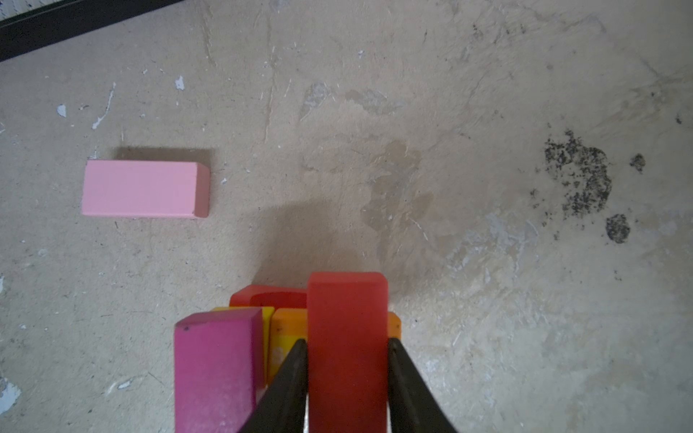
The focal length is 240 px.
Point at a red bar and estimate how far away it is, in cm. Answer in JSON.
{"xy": [357, 318], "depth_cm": 8.4}
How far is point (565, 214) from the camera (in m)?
0.167
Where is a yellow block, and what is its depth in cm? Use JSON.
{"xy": [268, 310], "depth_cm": 11.3}
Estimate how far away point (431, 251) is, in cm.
15.8
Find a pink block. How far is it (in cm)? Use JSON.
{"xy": [128, 188], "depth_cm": 13.5}
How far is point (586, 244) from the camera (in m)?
0.166
